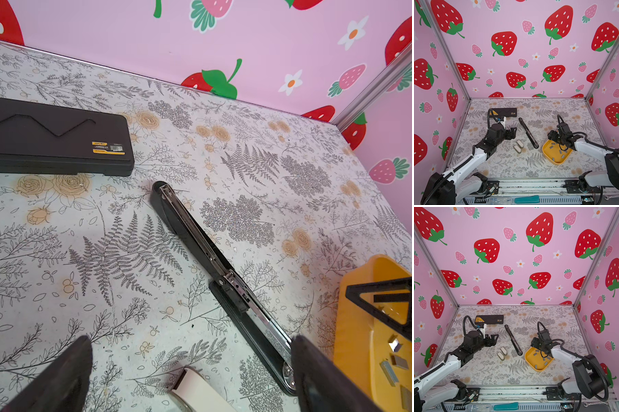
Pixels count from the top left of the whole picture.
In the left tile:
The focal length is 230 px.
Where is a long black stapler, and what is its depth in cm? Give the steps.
Position in the image: (216, 271)
Opposite edges: (214, 296), (240, 277)
Size in the image = √((240 - 214)² + (296 - 277)²) = 32 px
Physical size ≈ 3.9 cm
Distance from the camera = focal length × physical size / size in the image = 230 × 3.9 / 32 = 28.0 cm
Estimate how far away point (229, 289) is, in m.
0.271
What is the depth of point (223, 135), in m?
0.459
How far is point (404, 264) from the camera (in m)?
0.491
